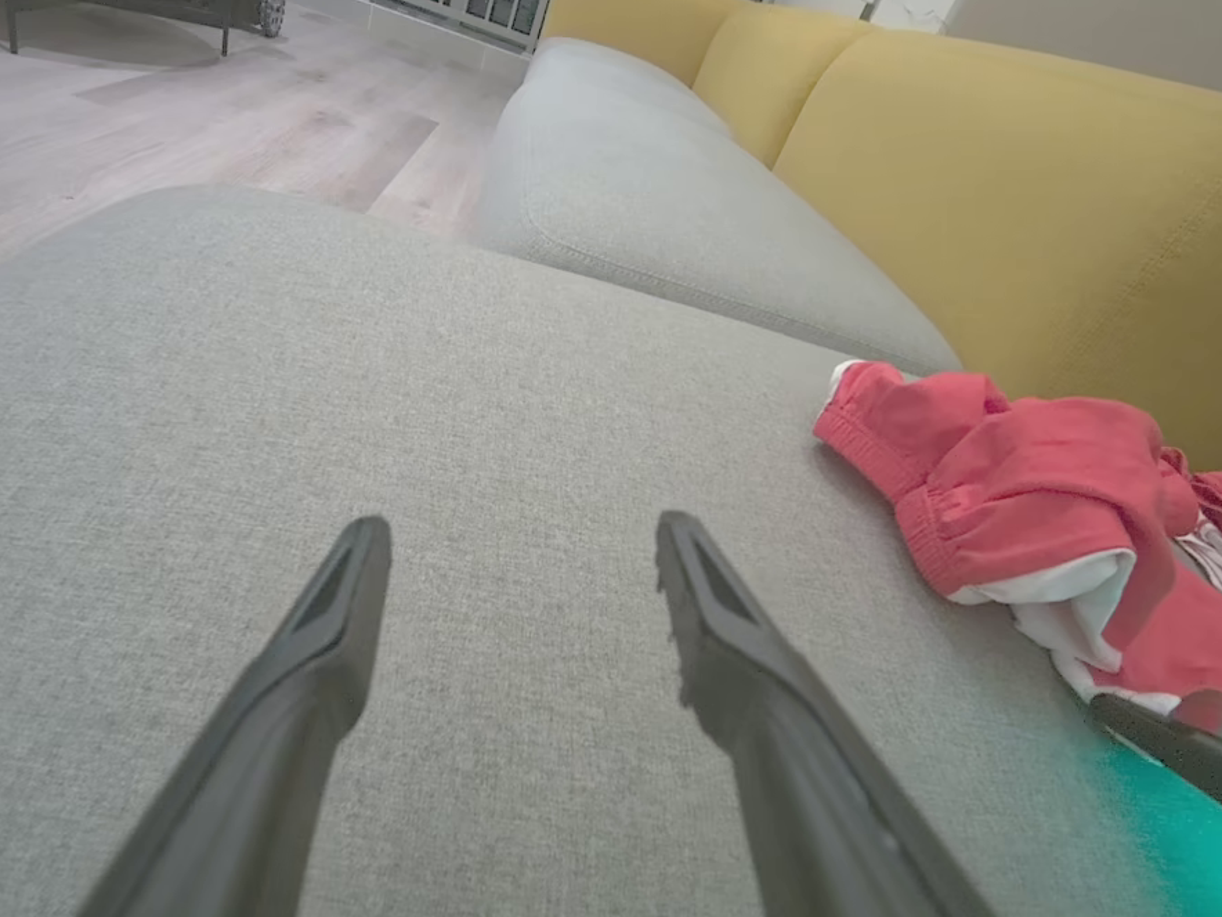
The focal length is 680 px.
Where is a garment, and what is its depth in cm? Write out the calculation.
Location: (1031, 486)
Endpoints: (943, 374), (1189, 696)
Apparent size = sqrt((1189 - 943)**2 + (696 - 374)**2) = 405 px
Real size ~ 15.7 cm
Depth = focal length * real size / apparent size = 680 * 15.7 / 405 = 26.4 cm
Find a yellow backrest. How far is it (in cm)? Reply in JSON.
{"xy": [1135, 230], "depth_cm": 65.2}
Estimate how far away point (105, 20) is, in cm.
211.3
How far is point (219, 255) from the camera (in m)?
0.354
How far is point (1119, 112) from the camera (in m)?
0.719
